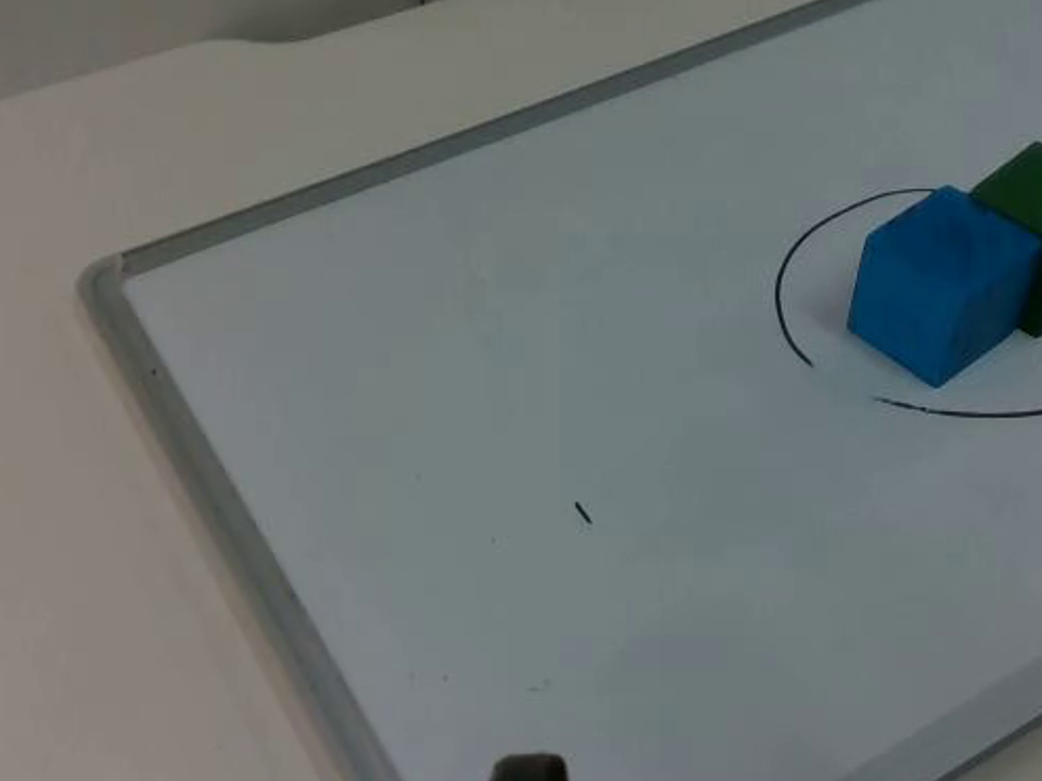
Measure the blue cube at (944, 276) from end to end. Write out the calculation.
Actual span ≈ 6.8 cm
Opposite edges: (895, 360), (985, 208)
Span in pixels = √((985 - 895)² + (360 - 208)²) = 177 px
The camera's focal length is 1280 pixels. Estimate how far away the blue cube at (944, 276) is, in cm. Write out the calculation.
Depth = focal length × actual span / span in pixels = 1280 × 6.8 / 177 = 49.2 cm
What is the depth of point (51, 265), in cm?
58.0
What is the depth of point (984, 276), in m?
0.488
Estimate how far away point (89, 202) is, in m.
0.609
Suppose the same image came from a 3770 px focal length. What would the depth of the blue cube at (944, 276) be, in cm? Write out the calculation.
Depth = focal length × actual span / span in pixels = 3770 × 6.8 / 177 = 144.8 cm
